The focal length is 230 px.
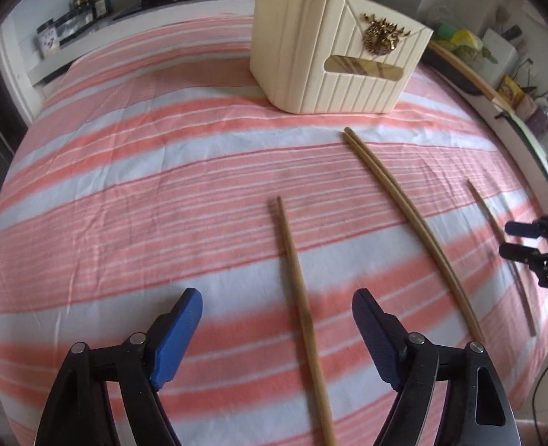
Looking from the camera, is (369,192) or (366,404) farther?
(369,192)

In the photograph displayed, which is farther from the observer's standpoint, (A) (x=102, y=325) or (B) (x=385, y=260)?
(B) (x=385, y=260)

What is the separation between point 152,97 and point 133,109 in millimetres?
24

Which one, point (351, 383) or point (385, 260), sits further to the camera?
point (385, 260)

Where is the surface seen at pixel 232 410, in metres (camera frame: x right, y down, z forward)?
(-0.023, 0.099, 0.091)

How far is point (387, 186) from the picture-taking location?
168 millimetres

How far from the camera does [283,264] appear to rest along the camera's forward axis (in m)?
0.13

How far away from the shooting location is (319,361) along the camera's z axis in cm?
10.9

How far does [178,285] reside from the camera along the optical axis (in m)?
0.12

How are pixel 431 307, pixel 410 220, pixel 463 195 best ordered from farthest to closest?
pixel 463 195
pixel 410 220
pixel 431 307

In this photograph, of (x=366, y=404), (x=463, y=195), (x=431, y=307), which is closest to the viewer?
(x=366, y=404)

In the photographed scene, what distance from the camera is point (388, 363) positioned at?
67 millimetres

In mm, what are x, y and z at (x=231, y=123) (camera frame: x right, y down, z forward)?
(-37, -85, 182)

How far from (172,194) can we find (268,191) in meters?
0.07

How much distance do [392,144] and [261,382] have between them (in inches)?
9.02

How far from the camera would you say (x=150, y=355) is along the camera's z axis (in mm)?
63

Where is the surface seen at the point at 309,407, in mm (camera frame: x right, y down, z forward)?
(19, 101, 95)

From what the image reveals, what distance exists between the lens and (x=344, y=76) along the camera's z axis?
0.551 ft

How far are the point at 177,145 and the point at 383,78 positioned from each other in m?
0.20

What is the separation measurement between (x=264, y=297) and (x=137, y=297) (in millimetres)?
75

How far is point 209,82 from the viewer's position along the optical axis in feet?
0.69

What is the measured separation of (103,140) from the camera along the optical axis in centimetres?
16.1

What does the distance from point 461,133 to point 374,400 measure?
374 millimetres
